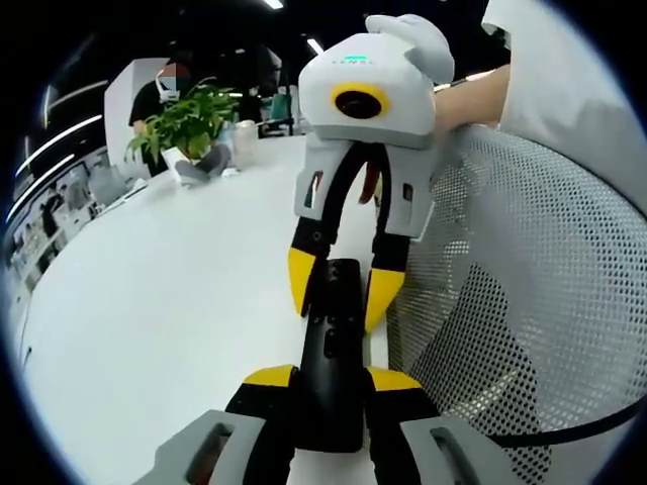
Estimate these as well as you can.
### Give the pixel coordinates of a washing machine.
washing machine not visible

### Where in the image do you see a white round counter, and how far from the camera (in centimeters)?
column 161, row 312, 15.4cm

